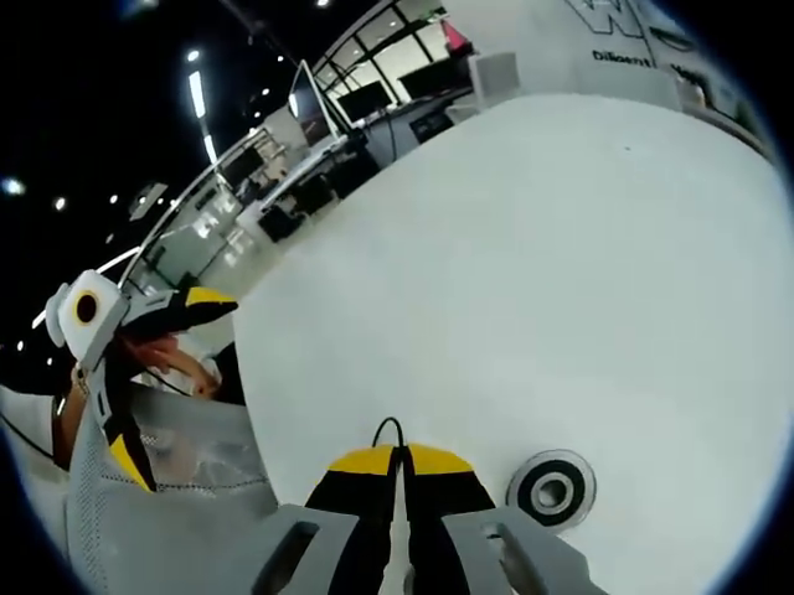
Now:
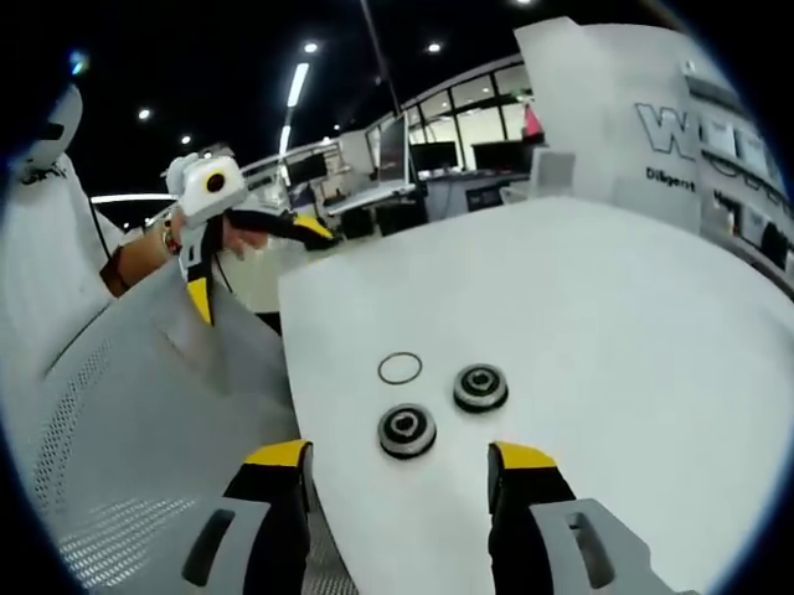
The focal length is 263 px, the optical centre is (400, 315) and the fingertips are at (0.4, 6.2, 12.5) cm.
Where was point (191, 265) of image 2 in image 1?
[105, 422]
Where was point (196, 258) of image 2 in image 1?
[106, 410]
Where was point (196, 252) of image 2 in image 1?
[104, 401]
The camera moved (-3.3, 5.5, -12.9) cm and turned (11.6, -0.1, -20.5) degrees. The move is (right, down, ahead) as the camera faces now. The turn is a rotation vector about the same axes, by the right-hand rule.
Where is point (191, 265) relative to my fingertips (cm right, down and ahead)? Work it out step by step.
In image 1: (105, 422)
Lens distortion: too large to triangulate
Depth ≈ 19.0 cm
Right of the camera ≈ -20.0 cm
Down from the camera ≈ -4.8 cm
From the fingertips = (right, down, depth) - fingertips = (-20.0, -4.8, 19.0) - (0.4, 6.2, 12.5) = (-20.4, -11.0, 6.5) cm
Between the fingers? no
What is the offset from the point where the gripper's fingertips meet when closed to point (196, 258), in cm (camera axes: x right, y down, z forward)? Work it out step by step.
In image 1: (106, 410)
Lens distortion: too large to triangulate
Depth ≈ 19.5 cm
Right of the camera ≈ -19.9 cm
Down from the camera ≈ -5.6 cm
From the fingertips = (right, down, depth) - fingertips = (-19.9, -5.6, 19.5) - (0.4, 6.2, 12.5) = (-20.3, -11.8, 7.0) cm
Between the fingers? no
